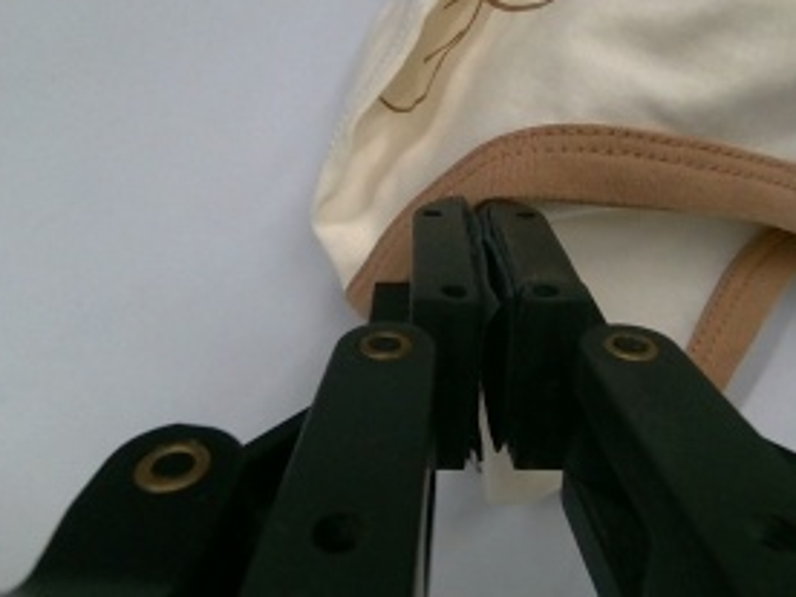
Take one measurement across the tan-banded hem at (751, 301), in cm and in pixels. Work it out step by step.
True size ≈ 1.2 cm
Opposite edges: (722, 278), (768, 314)
Size in the image = √((768 − 722)² + (314 − 278)²) = 58 px
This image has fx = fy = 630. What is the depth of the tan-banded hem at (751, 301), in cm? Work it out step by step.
Distance from the camera = focal length × true size ÷ size in the image = 630 × 1.2 ÷ 58 = 13.0 cm
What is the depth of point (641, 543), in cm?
6.5
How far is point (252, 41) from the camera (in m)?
0.19
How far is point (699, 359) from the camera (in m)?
0.13
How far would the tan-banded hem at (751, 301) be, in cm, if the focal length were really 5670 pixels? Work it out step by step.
Distance from the camera = focal length × true size ÷ size in the image = 5670 × 1.2 ÷ 58 = 117.3 cm
